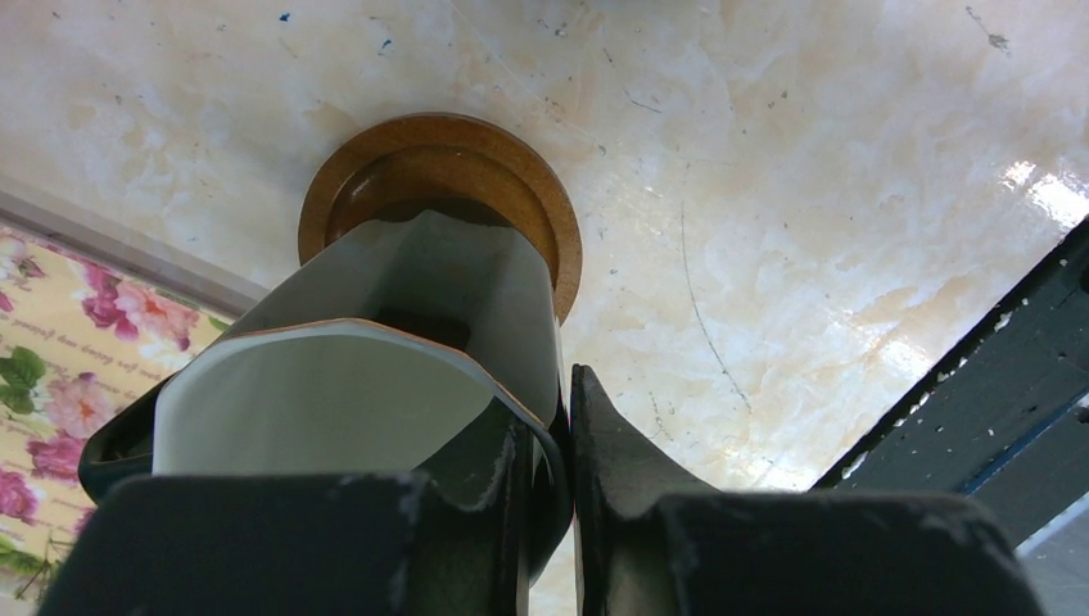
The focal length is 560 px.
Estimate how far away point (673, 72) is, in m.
0.198
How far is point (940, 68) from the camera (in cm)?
19.9
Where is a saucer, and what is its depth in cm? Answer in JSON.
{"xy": [514, 180], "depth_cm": 20.4}
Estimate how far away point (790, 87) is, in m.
0.201
